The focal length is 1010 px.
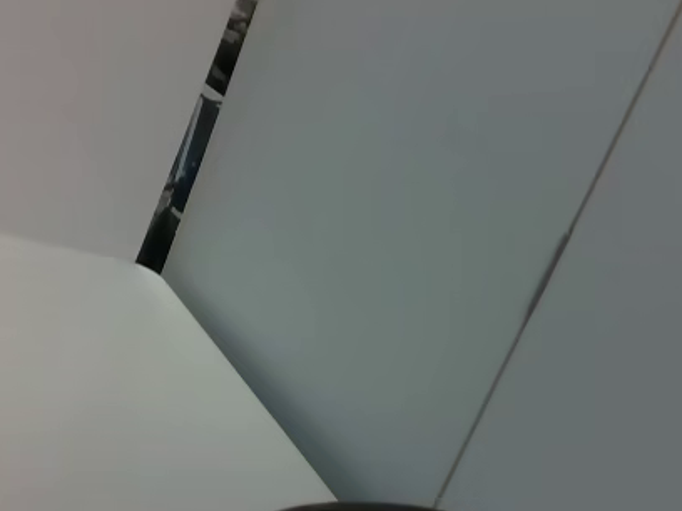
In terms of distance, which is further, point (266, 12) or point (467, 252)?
point (266, 12)

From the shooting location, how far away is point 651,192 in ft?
1.525

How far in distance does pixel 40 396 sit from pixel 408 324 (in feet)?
0.682

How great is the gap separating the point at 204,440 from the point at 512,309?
0.199 meters

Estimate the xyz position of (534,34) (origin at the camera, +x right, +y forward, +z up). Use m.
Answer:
(0.104, 0.547, 0.118)

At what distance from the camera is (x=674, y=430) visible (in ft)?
1.410

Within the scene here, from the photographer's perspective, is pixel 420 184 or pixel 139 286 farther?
pixel 139 286

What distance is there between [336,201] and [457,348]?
162 mm

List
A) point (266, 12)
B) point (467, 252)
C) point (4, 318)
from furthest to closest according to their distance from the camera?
point (266, 12) > point (4, 318) > point (467, 252)

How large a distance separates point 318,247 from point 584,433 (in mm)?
262

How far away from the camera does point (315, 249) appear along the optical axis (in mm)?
682

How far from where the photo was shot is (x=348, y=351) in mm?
630

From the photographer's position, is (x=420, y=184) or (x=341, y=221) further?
(x=341, y=221)

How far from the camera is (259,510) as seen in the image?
0.541m

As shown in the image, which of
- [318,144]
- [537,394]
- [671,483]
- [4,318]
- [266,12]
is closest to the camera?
[671,483]

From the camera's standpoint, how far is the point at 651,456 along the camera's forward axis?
437 mm

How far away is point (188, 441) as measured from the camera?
58.3cm

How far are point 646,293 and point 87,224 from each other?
48.6 centimetres

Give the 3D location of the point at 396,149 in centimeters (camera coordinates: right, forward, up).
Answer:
(3.5, 62.7, 6.5)

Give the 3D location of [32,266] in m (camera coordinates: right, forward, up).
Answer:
(-0.220, 0.743, -0.008)

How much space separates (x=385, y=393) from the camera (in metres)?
0.593

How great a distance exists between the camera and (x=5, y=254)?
0.742 meters

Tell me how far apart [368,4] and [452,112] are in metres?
0.130
